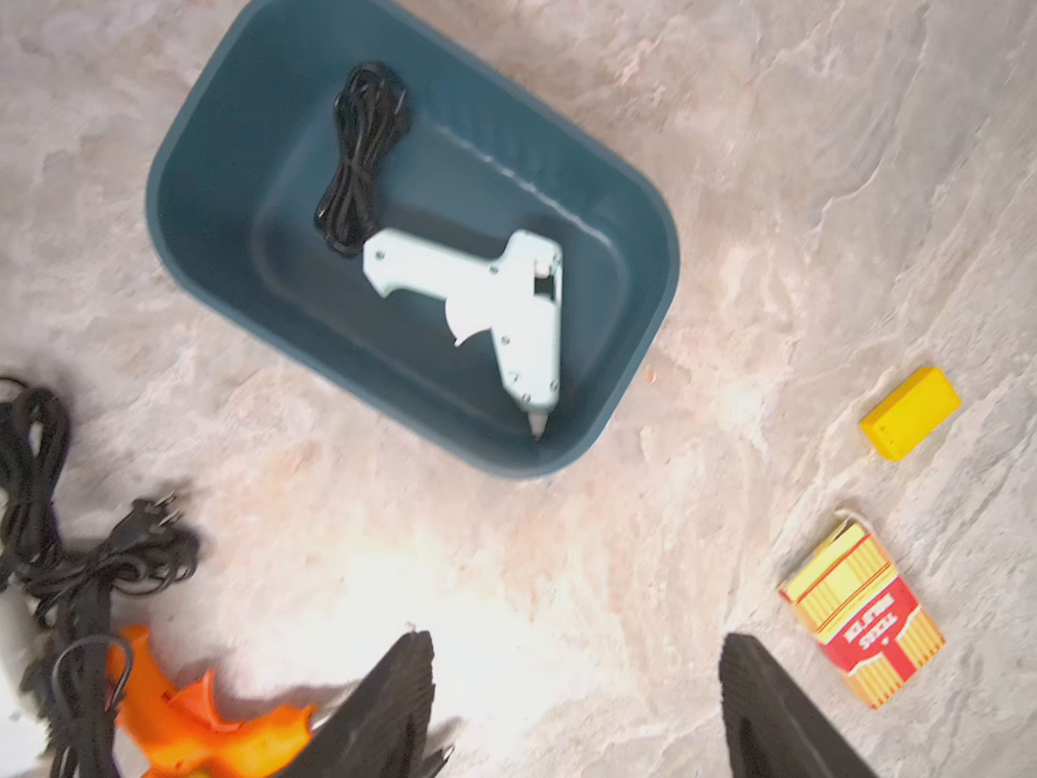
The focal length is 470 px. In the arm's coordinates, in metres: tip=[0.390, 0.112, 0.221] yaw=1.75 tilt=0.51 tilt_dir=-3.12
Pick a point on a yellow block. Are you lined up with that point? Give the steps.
Yellow block: pixel (920, 404)
Going straight down, the gripper lands at: (549, 480)
Gap right in the image ~ 0.250 m
Gap up in the image ~ 0.050 m
Image right, in the arm's axes = (cos(yaw), sin(yaw)) = (cos(1.75), sin(1.75)) = (-0.178, 0.984)
Image up, in the arm's axes = (-sin(yaw), cos(yaw)) = (-0.984, -0.178)
Move = gap right * image right + gap up * image up = 0.250 * (-0.178, 0.984) + 0.050 * (-0.984, -0.178) = (-0.094, 0.237) m
New position = tip + move = (0.390, 0.112) + (-0.094, 0.237) = (0.296, 0.349) m
Distance to move = sqrt((-0.094)**2 + 0.237**2) = 0.255 m
Lined up (within 0.02 m)? 0.255 >= 0.02, so no
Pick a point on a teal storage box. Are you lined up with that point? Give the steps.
Teal storage box: pixel (491, 167)
Going straight down, the gripper lands at: (549, 480)
Gap right in the image ~ -0.041 m
Gap up in the image ~ 0.189 m
Image right, in the arm's axes = (cos(yaw), sin(yaw)) = (cos(1.75), sin(1.75)) = (-0.178, 0.984)
Image up, in the arm's axes = (-sin(yaw), cos(yaw)) = (-0.984, -0.178)
Move = gap right * image right + gap up * image up = -0.041 * (-0.178, 0.984) + 0.189 * (-0.984, -0.178) = (-0.179, -0.074) m
New position = tip + move = (0.390, 0.112) + (-0.179, -0.074) = (0.211, 0.038) m
Distance to move = sqrt((-0.179)**2 + (-0.074)**2) = 0.194 m
Lined up (within 0.02 m)? 0.194 >= 0.02, so no
